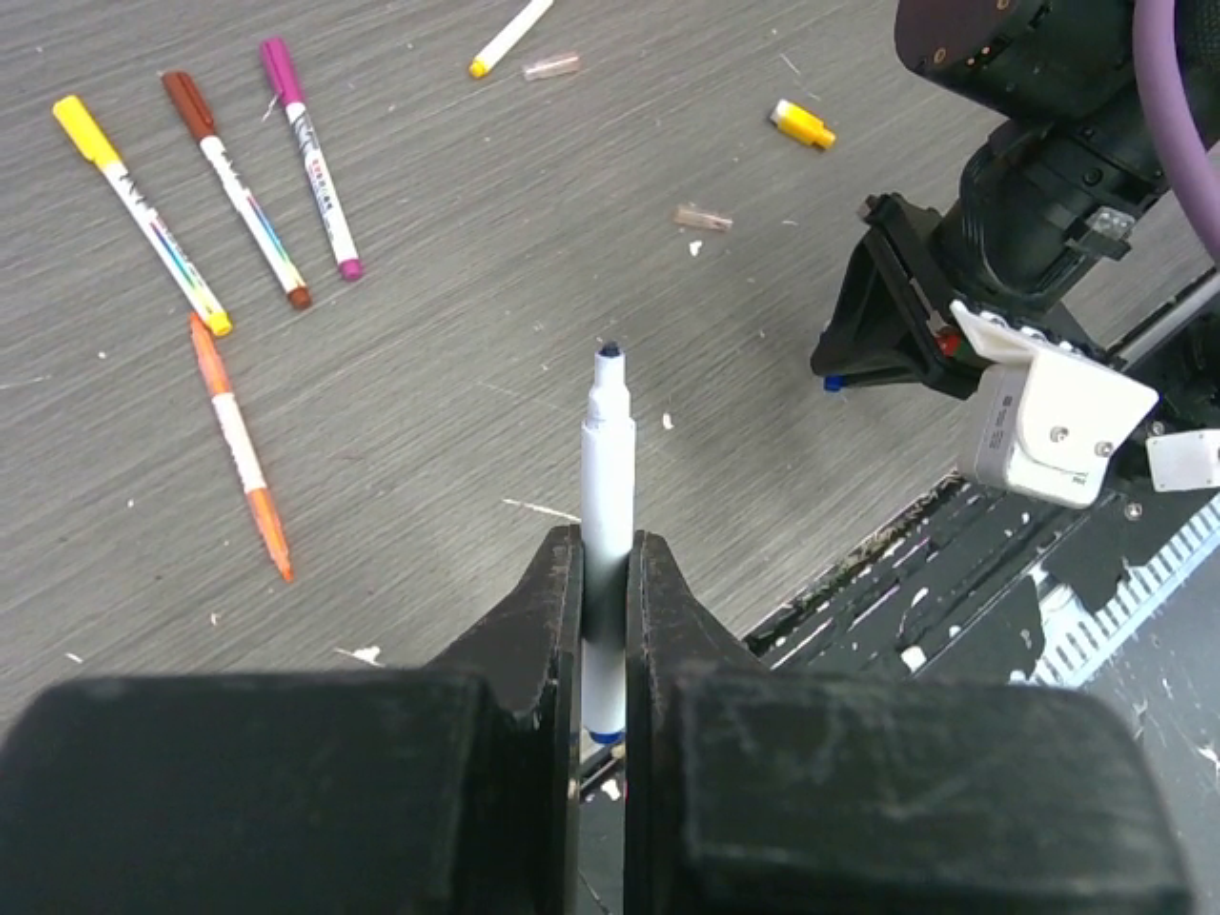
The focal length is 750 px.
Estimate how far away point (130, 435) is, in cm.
34.2
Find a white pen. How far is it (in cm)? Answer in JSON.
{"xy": [607, 429], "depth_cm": 11.3}
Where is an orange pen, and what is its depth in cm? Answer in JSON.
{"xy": [204, 347], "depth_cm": 35.2}
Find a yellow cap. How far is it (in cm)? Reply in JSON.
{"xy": [69, 109], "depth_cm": 35.8}
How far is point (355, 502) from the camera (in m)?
0.357
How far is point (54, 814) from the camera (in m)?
0.030
